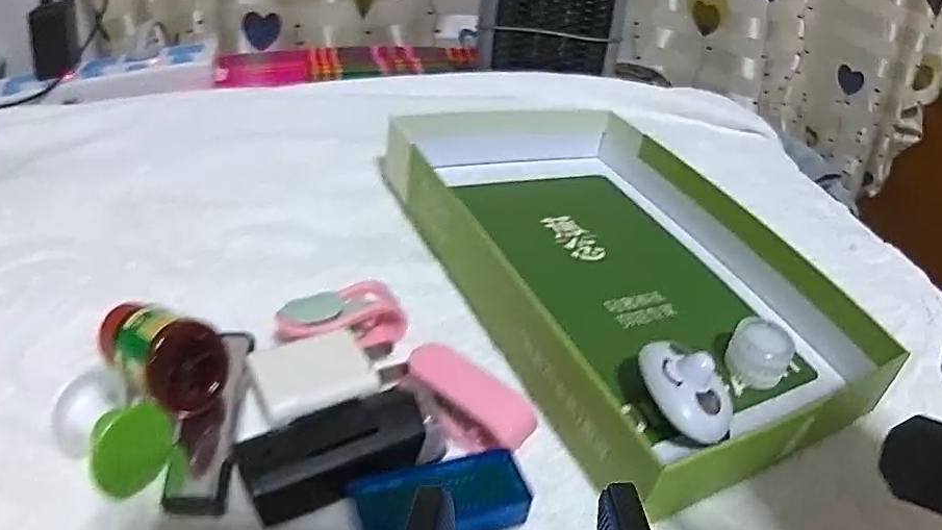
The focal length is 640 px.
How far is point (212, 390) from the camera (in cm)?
19.0
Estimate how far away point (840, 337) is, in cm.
26.7
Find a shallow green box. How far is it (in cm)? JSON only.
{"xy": [772, 455], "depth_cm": 21.5}
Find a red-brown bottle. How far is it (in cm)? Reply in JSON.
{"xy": [174, 351], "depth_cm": 17.7}
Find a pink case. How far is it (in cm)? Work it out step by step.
Position in the image: (476, 408)
Edge pixels: (406, 361), (522, 443)
Span in the image = sqrt((522 - 406)^2 + (443 - 361)^2) = 142 px
True span: about 4.7 cm
Depth = focal length * true span / span in the image = 640 * 4.7 / 142 = 21.2 cm
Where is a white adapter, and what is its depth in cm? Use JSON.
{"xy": [309, 377], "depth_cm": 20.3}
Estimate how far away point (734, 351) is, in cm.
25.4
